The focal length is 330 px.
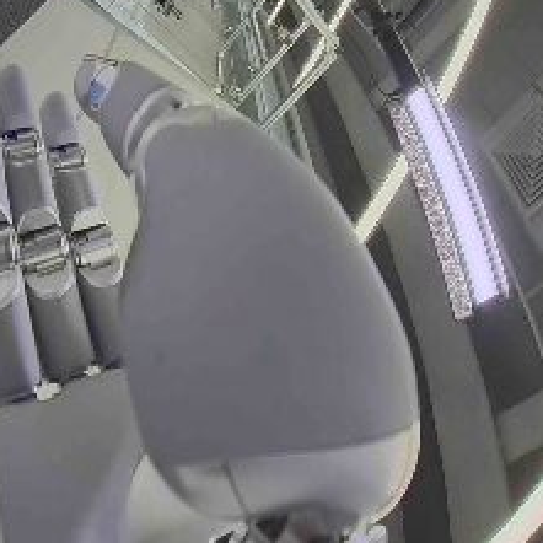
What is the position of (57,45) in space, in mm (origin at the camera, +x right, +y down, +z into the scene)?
(-735, -630, 877)

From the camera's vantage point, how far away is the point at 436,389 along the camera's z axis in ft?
7.052

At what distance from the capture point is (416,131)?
2.170ft

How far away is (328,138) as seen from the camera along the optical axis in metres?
2.774

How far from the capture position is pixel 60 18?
34.85 inches

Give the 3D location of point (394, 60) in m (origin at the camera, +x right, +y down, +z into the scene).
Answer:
(0.294, -0.348, 0.673)

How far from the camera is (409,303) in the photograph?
2367 millimetres

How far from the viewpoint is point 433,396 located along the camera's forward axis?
2164 mm

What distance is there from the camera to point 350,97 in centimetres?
272.7

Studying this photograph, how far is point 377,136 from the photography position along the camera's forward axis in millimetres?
2528

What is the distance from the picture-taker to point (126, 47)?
1.102m
